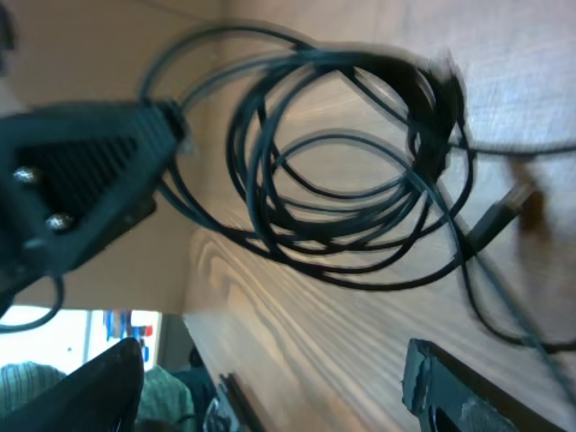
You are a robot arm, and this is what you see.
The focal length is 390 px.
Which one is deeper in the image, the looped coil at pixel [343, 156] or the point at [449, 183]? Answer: The farther one is the looped coil at pixel [343, 156].
